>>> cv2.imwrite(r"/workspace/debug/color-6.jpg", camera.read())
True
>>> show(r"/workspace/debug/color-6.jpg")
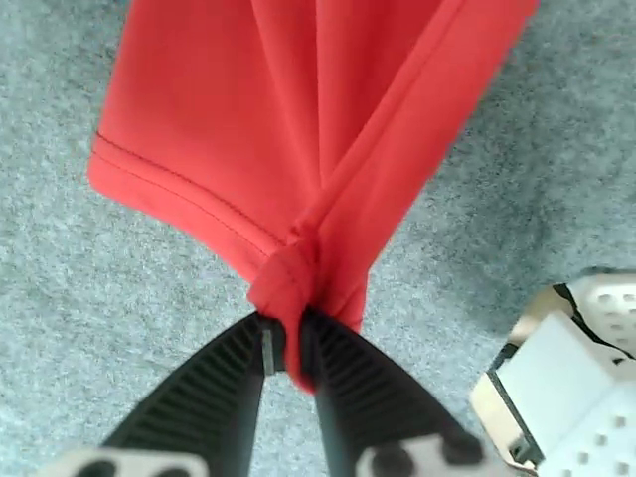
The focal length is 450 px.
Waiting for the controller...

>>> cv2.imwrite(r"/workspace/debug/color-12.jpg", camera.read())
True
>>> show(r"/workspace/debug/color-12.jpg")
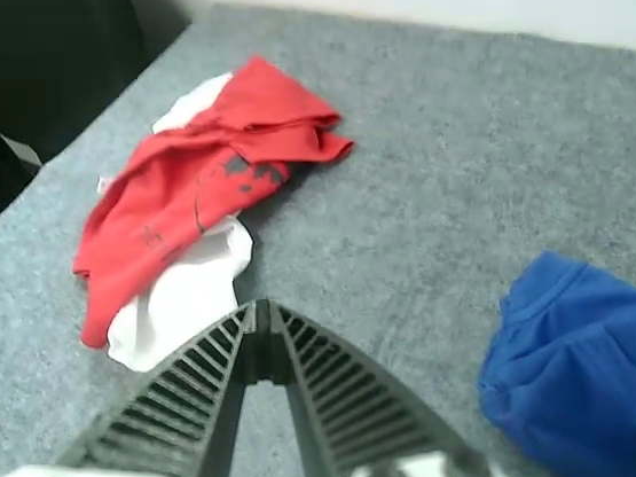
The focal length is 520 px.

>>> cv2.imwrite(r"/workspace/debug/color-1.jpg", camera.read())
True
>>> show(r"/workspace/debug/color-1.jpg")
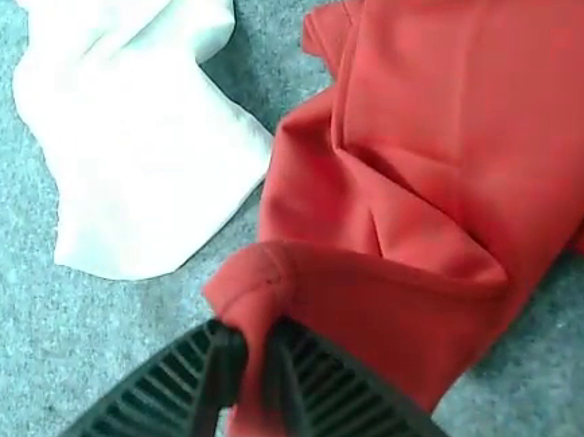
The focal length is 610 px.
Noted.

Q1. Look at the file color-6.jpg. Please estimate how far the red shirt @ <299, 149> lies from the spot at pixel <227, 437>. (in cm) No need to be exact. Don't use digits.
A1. eleven centimetres

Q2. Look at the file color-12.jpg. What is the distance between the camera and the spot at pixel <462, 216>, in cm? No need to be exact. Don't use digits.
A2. thirty-nine centimetres

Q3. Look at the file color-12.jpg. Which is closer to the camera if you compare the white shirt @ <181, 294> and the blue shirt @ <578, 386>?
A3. the blue shirt

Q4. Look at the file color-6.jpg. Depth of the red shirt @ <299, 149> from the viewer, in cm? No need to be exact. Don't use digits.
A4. seventeen centimetres

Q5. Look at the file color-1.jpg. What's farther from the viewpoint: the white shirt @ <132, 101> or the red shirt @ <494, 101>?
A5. the white shirt

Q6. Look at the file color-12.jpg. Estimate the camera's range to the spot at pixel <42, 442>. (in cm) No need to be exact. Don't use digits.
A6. thirty-four centimetres

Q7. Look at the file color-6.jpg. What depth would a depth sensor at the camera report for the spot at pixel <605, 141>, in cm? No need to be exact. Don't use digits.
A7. eighteen centimetres

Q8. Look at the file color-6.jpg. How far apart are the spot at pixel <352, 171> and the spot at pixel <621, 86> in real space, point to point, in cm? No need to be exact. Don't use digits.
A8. twelve centimetres

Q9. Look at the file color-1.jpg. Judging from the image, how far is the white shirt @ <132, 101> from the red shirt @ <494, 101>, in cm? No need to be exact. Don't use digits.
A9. fifteen centimetres

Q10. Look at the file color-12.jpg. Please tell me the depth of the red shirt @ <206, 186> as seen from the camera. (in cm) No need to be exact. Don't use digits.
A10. forty centimetres

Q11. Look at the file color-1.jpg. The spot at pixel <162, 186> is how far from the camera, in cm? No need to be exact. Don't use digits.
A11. twenty-four centimetres

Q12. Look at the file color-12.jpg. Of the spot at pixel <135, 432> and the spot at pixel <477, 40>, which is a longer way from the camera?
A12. the spot at pixel <477, 40>

